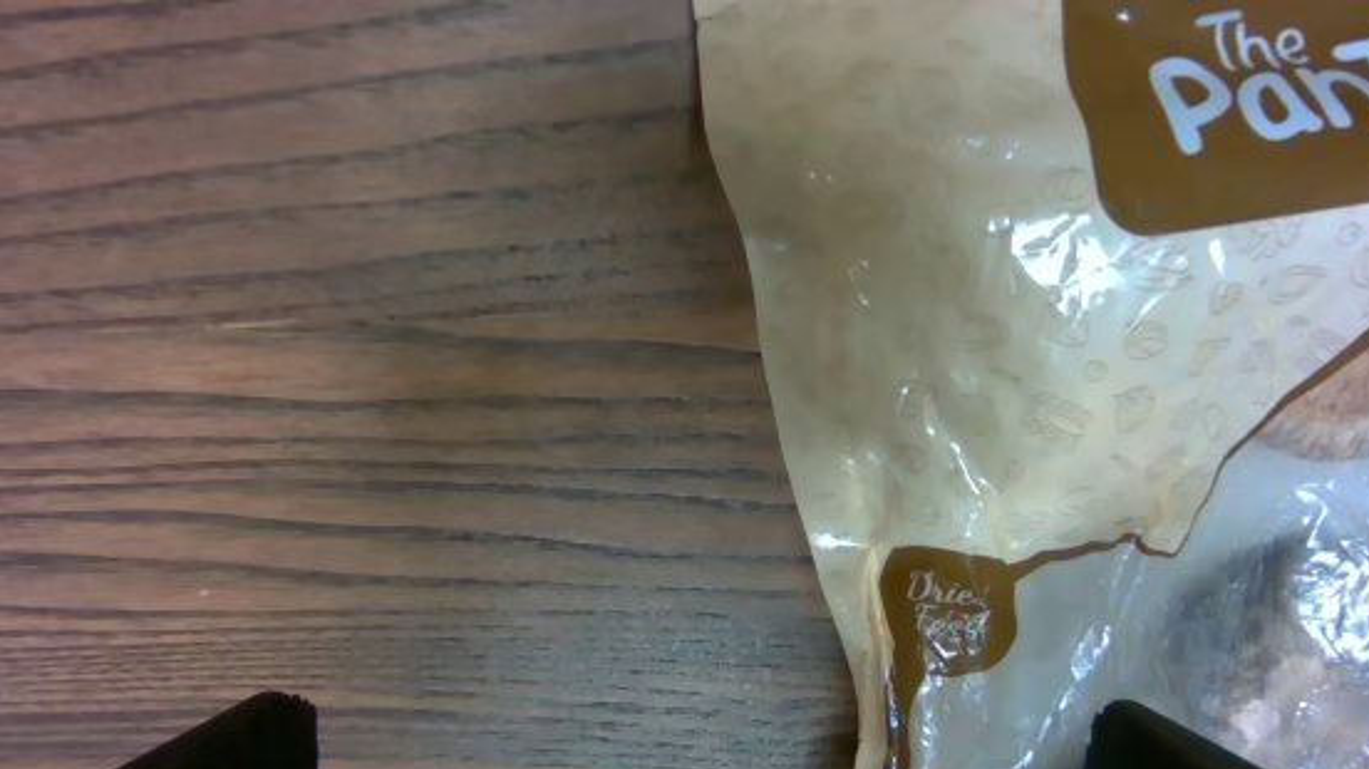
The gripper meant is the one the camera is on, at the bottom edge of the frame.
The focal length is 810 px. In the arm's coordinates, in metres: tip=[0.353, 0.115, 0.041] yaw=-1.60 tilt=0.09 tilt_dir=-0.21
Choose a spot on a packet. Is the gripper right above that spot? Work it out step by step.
Packet: pixel (1122, 214)
Spot straight below the gripper: (701, 554)
Error right in the picture ≈ 0.047 m
Error up in the picture ≈ 0.058 m
Picture right, in the arm's axes = (cos(yaw), sin(yaw)) = (cos(-1.60), sin(-1.60)) = (-0.029, -1.000)
Picture up, in the arm's axes = (-sin(yaw), cos(yaw)) = (1.000, -0.029)
Move = error right × picture right + error up × picture up = 0.047 × (-0.029, -1.000) + 0.058 × (1.000, -0.029) = (0.057, -0.049) m
Goal = tip + move = (0.353, 0.115) + (0.057, -0.049) = (0.410, 0.066) m
Distance to move = √(0.057² + (-0.049)²) = 0.075 m
Lined up (within 0.02 m)? 0.075 ≥ 0.02, so no
